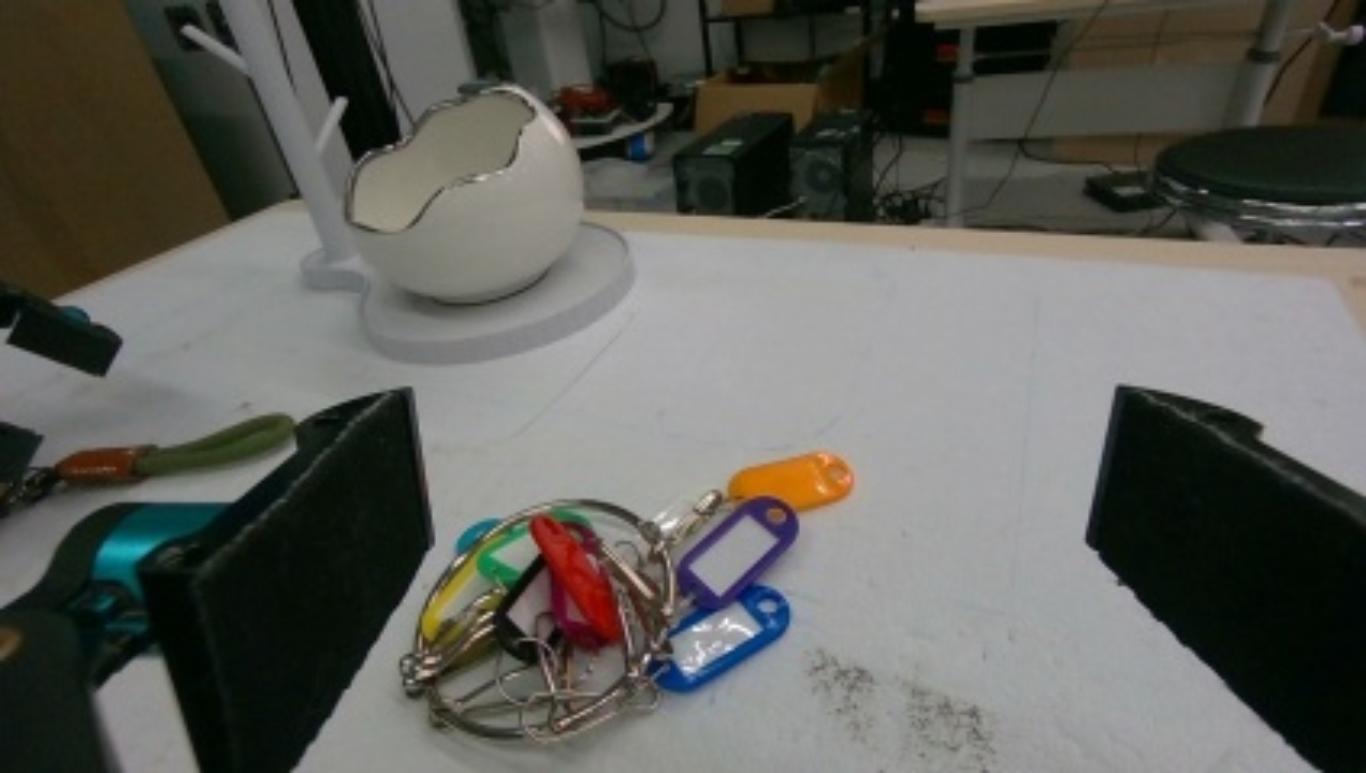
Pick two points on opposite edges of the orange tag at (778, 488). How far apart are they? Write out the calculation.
Real size ≈ 4.7 cm
Edges: (734, 499), (853, 471)
Apparent size = sqrt((853 - 734)^2 + (499 - 471)^2) = 122 px
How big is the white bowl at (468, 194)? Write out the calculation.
Real size ≈ 12.3 cm
Edges: (378, 271), (564, 134)
Apparent size = sqrt((564 - 378)^2 + (271 - 134)^2) = 231 px
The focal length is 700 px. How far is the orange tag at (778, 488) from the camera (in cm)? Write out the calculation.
Distance = focal length * real size / apparent size = 700 * 4.7 / 122 = 27.0 cm
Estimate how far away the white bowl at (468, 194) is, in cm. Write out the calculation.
Distance = focal length * real size / apparent size = 700 * 12.3 / 231 = 37.3 cm
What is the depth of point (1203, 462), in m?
0.071
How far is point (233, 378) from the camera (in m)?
0.391
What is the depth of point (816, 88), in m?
2.341
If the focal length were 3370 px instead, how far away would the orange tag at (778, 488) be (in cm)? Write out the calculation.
Distance = focal length * real size / apparent size = 3370 * 4.7 / 122 = 129.8 cm
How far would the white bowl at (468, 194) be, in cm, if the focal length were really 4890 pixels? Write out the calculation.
Distance = focal length * real size / apparent size = 4890 * 12.3 / 231 = 260.4 cm
